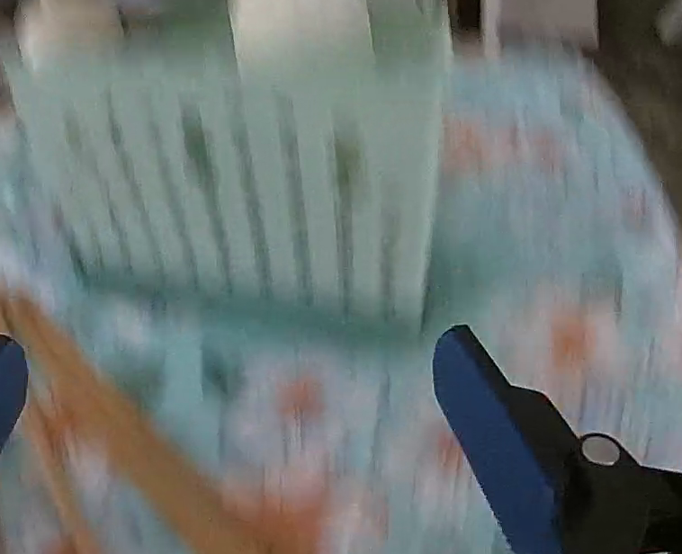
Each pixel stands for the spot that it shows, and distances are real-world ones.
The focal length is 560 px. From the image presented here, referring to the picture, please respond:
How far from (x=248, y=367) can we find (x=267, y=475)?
5.5 cm

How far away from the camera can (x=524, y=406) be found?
0.089 metres

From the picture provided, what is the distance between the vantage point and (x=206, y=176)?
20.6cm

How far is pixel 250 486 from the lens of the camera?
0.679 ft

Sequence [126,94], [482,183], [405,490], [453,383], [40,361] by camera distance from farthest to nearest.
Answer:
[482,183], [40,361], [405,490], [126,94], [453,383]

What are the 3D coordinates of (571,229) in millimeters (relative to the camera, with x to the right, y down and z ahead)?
(131, -22, 292)

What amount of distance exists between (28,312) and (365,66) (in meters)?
0.214

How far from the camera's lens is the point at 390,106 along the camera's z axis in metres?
0.168

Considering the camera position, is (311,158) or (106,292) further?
(106,292)

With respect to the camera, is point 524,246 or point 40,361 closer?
point 40,361

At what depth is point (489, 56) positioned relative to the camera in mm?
430

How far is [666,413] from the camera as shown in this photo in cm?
21.0

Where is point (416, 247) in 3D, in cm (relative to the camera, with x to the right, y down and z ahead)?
(2.9, -1.1, 21.2)

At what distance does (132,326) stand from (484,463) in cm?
21.4

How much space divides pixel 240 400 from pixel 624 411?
0.549ft

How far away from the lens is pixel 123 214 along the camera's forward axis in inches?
9.23

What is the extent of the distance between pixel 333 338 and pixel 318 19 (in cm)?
14.3

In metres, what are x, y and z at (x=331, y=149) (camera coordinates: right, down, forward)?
(-0.003, -0.043, 0.185)

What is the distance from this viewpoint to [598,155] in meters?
0.341

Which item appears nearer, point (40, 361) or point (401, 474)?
point (401, 474)

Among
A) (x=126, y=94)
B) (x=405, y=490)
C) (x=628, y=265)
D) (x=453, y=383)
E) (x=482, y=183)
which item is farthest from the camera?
(x=482, y=183)

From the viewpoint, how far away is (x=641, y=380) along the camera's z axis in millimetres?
222

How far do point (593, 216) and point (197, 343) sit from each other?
9.02 inches
